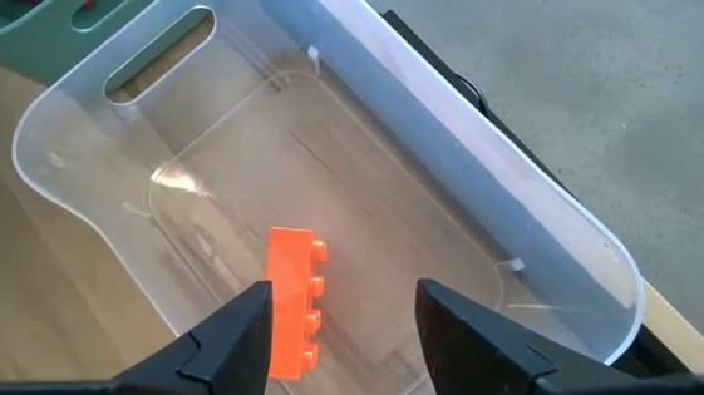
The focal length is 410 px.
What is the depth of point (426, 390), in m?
0.201
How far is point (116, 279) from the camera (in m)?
0.225
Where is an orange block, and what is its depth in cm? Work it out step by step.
Pixel: (298, 250)
Opposite edges: (286, 378), (298, 229)
Size in pixels = √((298 − 286)² + (378 − 229)²) = 149 px
Real size ≈ 6.4 cm
Distance from the camera = focal length × real size / size in pixels = 410 × 6.4 / 149 = 17.6 cm
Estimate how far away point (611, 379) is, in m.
0.057
